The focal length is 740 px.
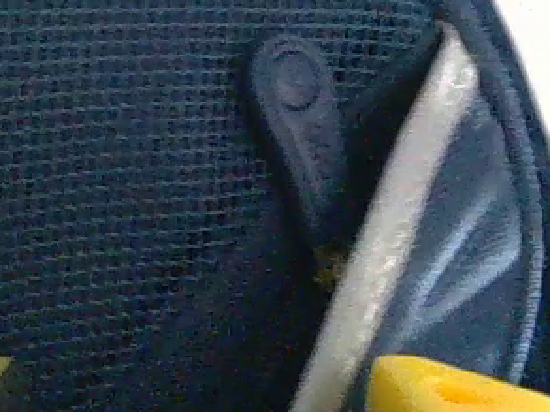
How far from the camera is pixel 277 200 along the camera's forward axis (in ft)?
0.367

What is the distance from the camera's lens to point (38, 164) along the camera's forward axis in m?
0.091

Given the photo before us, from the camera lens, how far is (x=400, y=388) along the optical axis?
0.286 ft

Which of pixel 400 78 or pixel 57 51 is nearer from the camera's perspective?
pixel 57 51

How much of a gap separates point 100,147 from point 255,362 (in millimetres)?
40

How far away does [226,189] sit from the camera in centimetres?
10.7

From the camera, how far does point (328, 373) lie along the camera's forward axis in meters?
0.105

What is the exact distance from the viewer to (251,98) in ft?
0.347

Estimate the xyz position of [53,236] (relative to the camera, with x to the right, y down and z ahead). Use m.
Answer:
(-0.028, 0.004, 0.093)

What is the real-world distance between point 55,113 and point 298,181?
0.038 metres

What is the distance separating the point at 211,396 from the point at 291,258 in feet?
0.075

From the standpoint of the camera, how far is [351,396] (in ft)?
0.347

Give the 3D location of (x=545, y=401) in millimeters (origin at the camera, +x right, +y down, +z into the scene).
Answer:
(28, 20, 83)

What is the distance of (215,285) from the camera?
0.107 metres

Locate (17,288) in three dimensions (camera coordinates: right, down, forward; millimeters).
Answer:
(-32, 10, 92)

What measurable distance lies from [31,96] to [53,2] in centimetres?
1.2

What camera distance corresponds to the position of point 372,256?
0.109m

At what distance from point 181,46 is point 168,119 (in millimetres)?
10
